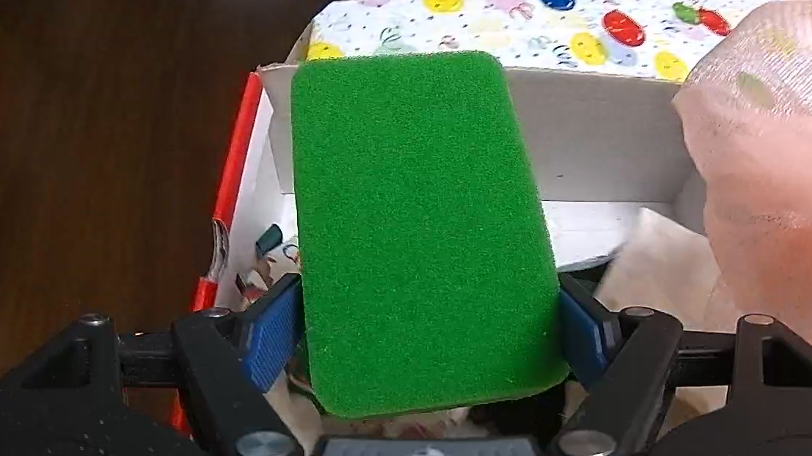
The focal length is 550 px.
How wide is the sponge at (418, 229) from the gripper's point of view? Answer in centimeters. 6 centimeters.
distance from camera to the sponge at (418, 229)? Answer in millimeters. 138 millimeters.
